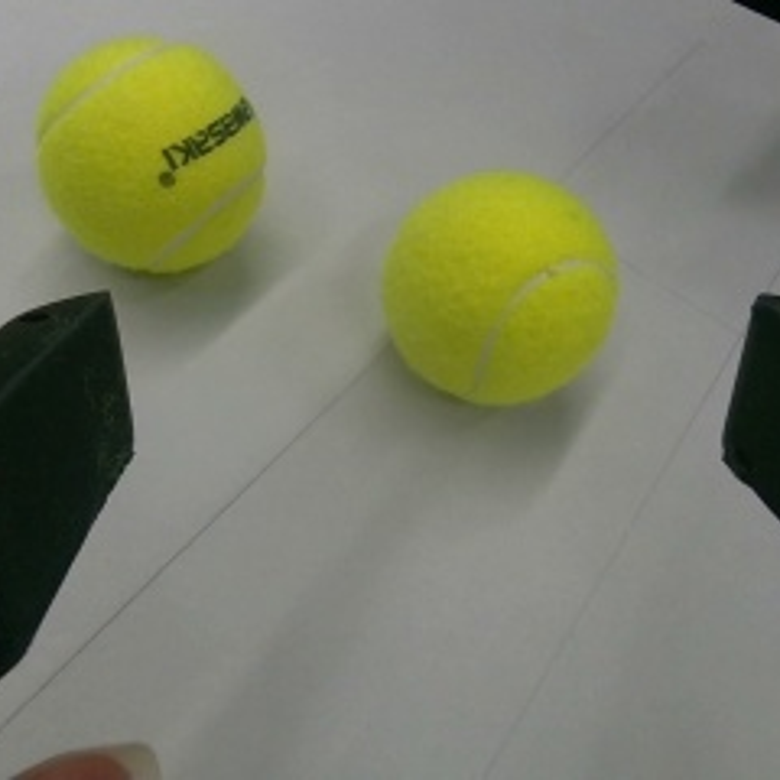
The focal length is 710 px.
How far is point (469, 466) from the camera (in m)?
0.208
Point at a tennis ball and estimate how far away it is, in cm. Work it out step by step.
Location: (151, 134)
Opposite edges: (40, 154), (264, 154)
Size in pixels = 264 - 40 = 224 px
Real size ~ 6.0 cm
Depth = focal length * real size / size in pixels = 710 * 6.0 / 224 = 19.0 cm
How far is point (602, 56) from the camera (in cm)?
35.4
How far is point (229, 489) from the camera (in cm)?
19.1
